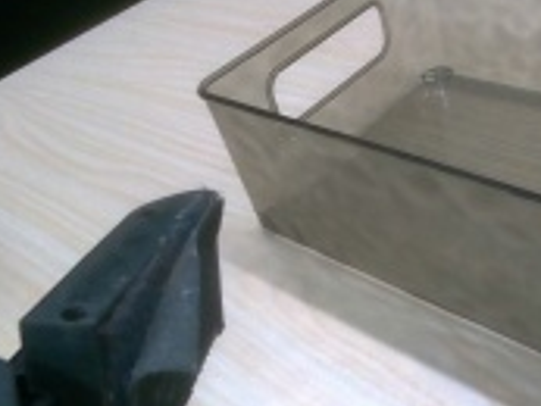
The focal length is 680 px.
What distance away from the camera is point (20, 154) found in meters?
0.454

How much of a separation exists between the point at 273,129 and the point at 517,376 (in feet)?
0.407

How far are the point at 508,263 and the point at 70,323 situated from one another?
0.538 feet

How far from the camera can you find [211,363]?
10.81 inches

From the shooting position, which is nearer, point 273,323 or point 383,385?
point 383,385

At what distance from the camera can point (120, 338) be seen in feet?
0.234

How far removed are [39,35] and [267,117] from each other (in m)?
0.925

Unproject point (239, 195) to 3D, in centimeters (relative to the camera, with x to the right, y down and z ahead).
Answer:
(-1.4, -0.4, 35.2)

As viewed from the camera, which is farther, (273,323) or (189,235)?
(273,323)

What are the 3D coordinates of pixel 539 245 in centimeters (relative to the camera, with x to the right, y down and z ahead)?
(7.8, 1.2, 18.7)

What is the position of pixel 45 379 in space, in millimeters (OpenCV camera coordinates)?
(-22, 17, 72)

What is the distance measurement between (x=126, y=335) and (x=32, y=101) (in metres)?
0.471

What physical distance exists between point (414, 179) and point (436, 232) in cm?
2.3

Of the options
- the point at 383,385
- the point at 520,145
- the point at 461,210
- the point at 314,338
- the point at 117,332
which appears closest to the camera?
the point at 117,332

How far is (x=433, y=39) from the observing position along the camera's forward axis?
0.372m

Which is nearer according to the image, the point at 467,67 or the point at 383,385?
the point at 383,385

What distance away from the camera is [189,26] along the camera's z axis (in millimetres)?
544

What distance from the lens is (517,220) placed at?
0.187 metres

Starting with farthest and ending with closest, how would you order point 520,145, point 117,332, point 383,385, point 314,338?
point 520,145 > point 314,338 > point 383,385 > point 117,332

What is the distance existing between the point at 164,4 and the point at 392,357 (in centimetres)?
43.6

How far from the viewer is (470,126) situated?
0.338 meters

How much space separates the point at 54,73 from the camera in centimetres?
54.1

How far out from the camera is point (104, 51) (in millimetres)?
547
